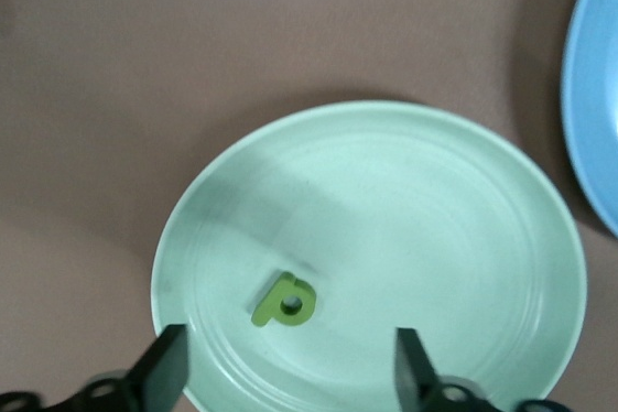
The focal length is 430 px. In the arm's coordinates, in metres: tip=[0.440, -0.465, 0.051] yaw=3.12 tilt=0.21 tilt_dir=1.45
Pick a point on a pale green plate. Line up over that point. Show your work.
Pale green plate: pixel (490, 210)
Spot straight below the gripper: (298, 294)
Offset right in the image ≈ 0.089 m
Offset up in the image ≈ 0.041 m
Image right, in the arm's axes = (cos(yaw), sin(yaw)) = (cos(3.12), sin(3.12)) = (-1.000, 0.022)
Image up, in the arm's axes = (-sin(yaw), cos(yaw)) = (-0.022, -1.000)
Move = offset right × image right + offset up × image up = 0.089 × (-1.000, 0.022) + 0.041 × (-0.022, -1.000) = (-0.090, -0.039) m
New position = tip + move = (0.440, -0.465) + (-0.090, -0.039) = (0.350, -0.504) m
Length of the move = √((-0.090)² + (-0.039)²) = 0.098 m
Lined up before the move (within 0.02 m)? 0.098 ≥ 0.02, so no
